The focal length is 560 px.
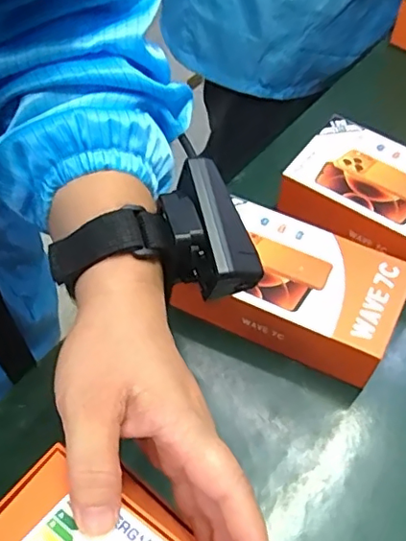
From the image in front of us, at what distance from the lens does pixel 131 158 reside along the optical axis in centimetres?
29.3

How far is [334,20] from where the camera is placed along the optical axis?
758 mm

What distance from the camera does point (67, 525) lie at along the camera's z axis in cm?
22.0

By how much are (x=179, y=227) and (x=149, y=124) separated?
6.4cm

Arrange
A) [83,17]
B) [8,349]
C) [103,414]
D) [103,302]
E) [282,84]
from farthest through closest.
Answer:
[282,84] > [8,349] > [83,17] > [103,302] > [103,414]

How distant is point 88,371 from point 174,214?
9.0 centimetres

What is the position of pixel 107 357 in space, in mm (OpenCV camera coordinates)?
(-41, 39, 237)

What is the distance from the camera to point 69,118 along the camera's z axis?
28.0 centimetres

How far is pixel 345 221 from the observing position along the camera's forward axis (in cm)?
47.6

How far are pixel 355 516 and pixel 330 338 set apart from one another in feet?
0.427

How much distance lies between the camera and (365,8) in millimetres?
754

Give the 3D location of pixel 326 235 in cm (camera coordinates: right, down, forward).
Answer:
(9.8, -2.5, 44.9)

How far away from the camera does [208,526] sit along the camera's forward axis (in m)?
0.237

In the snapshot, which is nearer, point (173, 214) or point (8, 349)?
point (173, 214)

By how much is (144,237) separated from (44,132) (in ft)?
0.225

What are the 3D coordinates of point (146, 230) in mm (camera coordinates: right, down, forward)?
(-28, -17, 275)

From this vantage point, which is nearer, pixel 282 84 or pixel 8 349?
pixel 8 349

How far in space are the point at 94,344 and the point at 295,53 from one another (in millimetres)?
648

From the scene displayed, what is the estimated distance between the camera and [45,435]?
1.381ft

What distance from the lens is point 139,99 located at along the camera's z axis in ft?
0.981

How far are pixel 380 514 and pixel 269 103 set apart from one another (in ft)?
1.967

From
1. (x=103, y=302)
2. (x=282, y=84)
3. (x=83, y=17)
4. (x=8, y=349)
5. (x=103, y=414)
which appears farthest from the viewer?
(x=282, y=84)

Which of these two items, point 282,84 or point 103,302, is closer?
point 103,302
